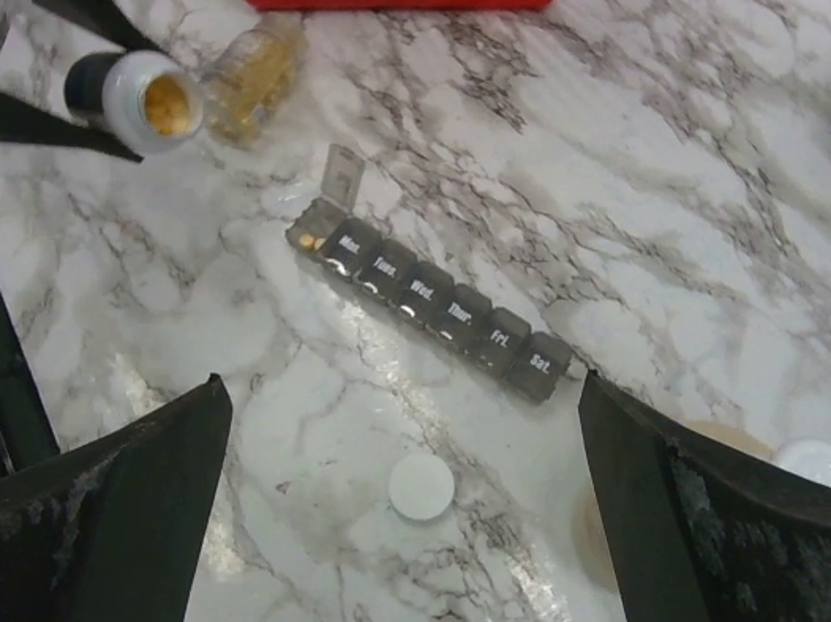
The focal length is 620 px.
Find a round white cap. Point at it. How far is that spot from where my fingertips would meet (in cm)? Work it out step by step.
Where the fingertips would meet: pixel (402, 399), depth ≈ 14.9 cm
Round white cap: pixel (421, 483), depth ≈ 35.9 cm
Forward = object depth − fingertip depth = 35.9 − 14.9 = 21.0 cm
Right of the fingertips ≈ 0.2 cm
Down from the fingertips ≈ 7.7 cm
Total distance = √(forward² + right² + down²) = √(21.0² + 0.2² + 7.7²) = 22.4 cm
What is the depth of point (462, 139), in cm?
46.2
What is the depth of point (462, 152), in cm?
45.8
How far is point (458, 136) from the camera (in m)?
0.464
